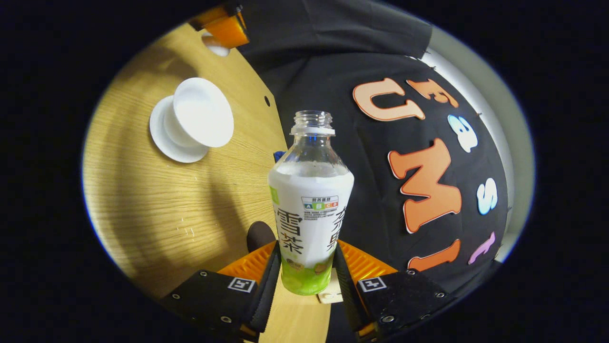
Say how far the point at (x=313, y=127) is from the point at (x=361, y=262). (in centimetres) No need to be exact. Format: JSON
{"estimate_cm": 12}

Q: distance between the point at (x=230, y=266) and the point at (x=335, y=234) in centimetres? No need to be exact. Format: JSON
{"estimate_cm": 9}

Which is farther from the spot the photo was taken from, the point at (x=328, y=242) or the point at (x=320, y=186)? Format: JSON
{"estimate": "point at (x=328, y=242)"}

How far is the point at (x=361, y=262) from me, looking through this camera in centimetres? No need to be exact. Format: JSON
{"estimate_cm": 9}

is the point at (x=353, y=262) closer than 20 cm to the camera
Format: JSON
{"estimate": true}

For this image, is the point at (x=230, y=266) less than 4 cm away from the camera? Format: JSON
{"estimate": false}

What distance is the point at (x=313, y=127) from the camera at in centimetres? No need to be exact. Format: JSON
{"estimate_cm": 9}

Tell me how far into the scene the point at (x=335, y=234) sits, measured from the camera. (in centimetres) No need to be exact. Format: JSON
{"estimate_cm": 10}

